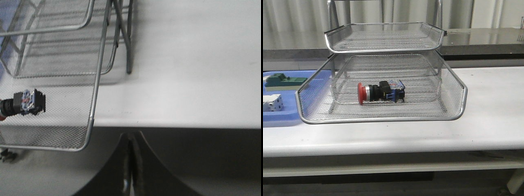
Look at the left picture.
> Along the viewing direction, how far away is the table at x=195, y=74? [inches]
15.7 in.
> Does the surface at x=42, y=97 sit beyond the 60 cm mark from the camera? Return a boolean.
False
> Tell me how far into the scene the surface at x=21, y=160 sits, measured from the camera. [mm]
1242 mm.
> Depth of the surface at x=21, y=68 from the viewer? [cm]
48.8 cm.
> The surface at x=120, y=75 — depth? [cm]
43.5 cm.
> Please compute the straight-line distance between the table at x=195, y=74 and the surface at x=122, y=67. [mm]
153 mm.
